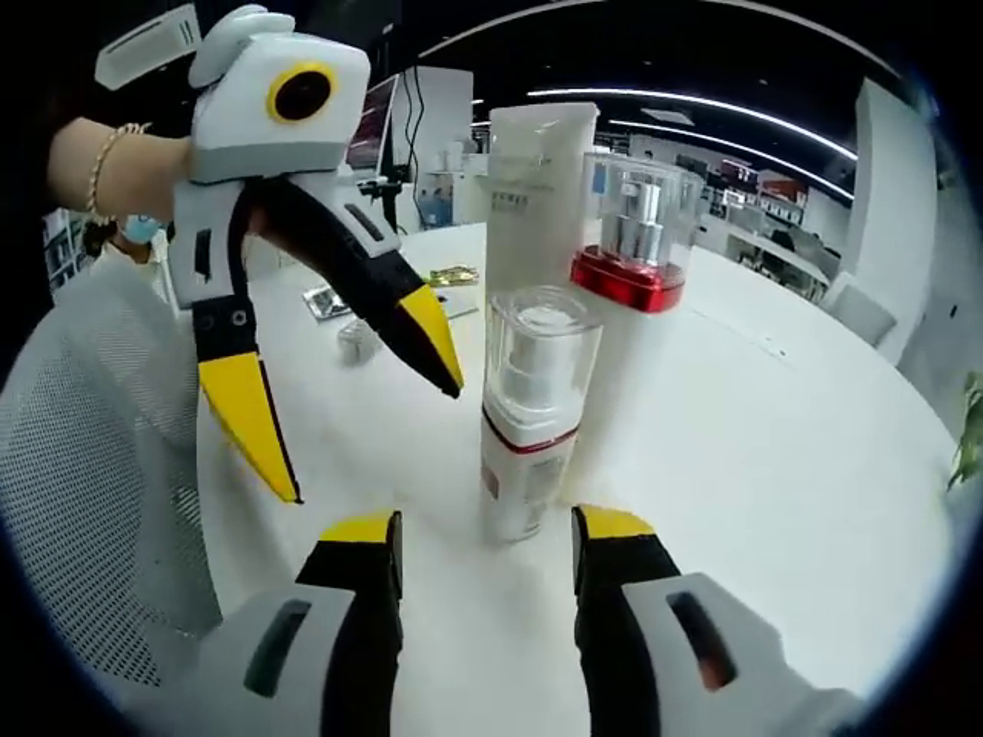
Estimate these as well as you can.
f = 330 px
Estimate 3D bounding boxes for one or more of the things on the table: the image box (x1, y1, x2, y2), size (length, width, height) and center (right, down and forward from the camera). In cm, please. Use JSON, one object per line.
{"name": "small clear bottle", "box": [481, 286, 601, 542], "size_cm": [3.1, 2.8, 12.3], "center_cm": [1.1, 3.5, 12.2]}

